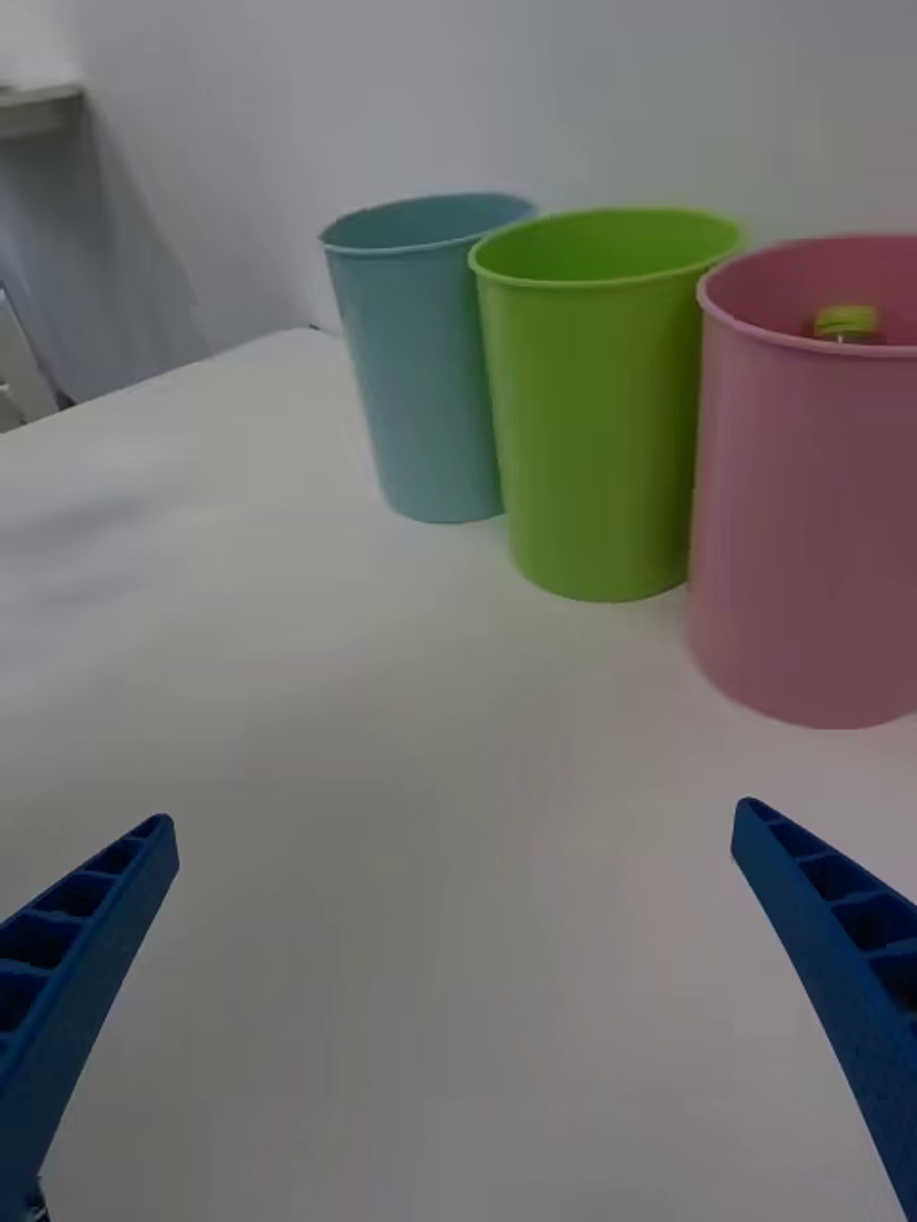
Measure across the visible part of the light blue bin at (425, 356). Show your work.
Physical size ~ 25.8 cm
Opposite edges: (395, 510), (431, 197)
Apparent size = sqrt((431 - 395)**2 + (510 - 197)**2) = 315 px
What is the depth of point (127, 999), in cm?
35.5
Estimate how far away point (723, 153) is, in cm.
50.5
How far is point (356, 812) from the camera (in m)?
0.424
